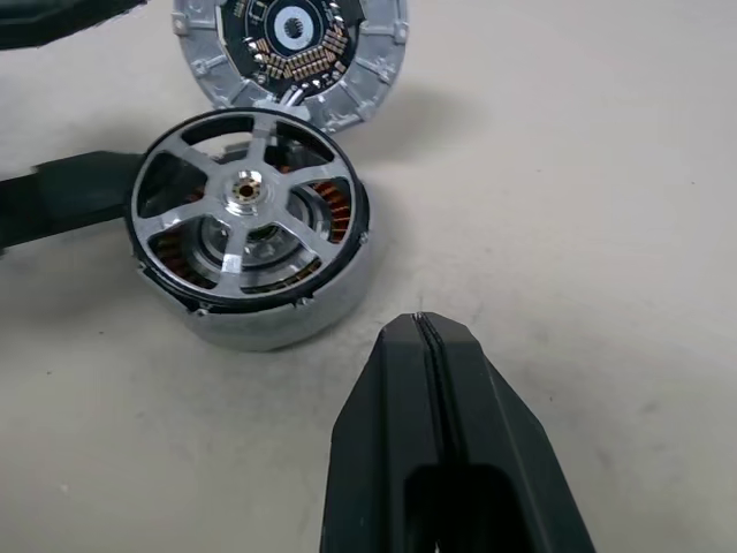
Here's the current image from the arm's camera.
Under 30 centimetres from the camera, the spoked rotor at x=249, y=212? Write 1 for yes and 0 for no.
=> 1
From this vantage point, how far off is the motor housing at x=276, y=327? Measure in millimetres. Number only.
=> 162
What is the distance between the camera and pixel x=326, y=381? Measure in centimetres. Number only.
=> 16.8
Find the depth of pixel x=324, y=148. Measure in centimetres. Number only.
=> 18.5
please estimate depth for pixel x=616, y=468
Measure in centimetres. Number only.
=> 14.2
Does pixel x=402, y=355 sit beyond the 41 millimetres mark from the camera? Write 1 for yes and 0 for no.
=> 1
